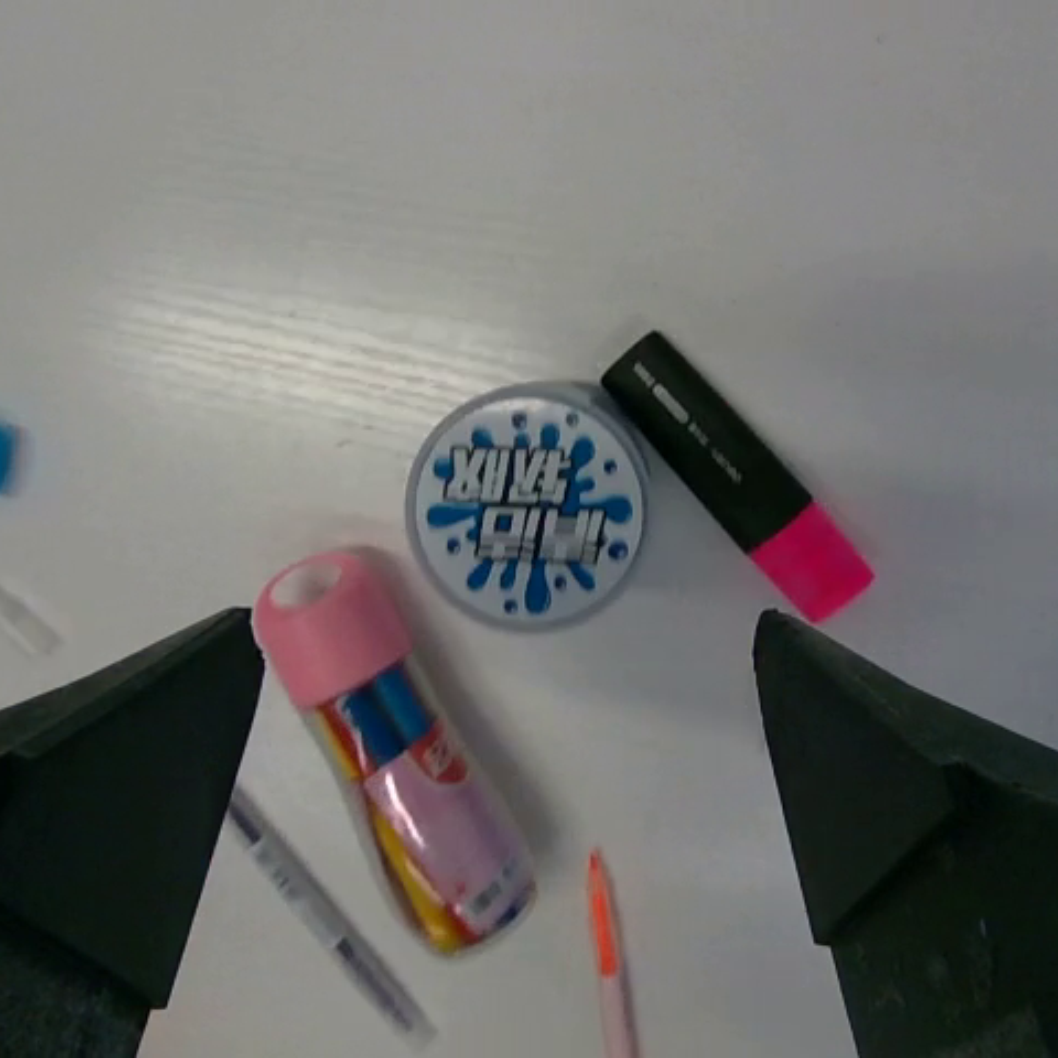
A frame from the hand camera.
[INFO] spatial distance the orange-ended marker at (613, 997) to the pink-ended marker at (765, 508) (centimetres): 19.0
[INFO] the pink-ended marker at (765, 508) measured length (centimetres): 10.4
[INFO] true width of the pink-ended marker at (765, 508) (centimetres): 2.6
[INFO] distance camera to the orange-ended marker at (613, 997) (centimetres): 31.6
